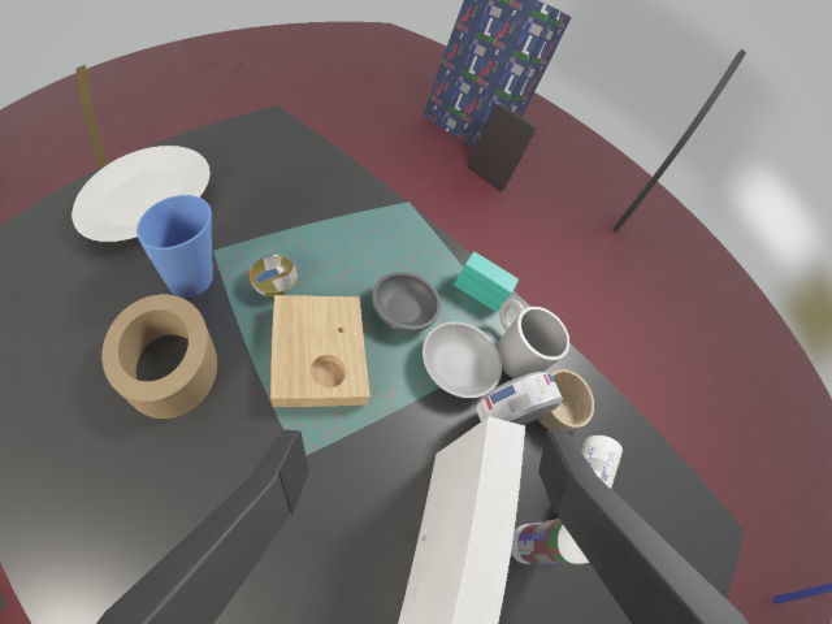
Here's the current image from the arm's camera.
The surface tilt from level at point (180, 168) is 21°.
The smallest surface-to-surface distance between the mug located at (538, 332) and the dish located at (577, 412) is 0.3 inches.
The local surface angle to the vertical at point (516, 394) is 55°.
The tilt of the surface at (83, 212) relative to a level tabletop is 24°.
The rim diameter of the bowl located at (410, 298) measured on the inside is 2.9 inches.
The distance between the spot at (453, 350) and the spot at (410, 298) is 3.3 inches.
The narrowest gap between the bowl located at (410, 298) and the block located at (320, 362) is 0.6 inches.
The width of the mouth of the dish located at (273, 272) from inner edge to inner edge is 2.1 inches.
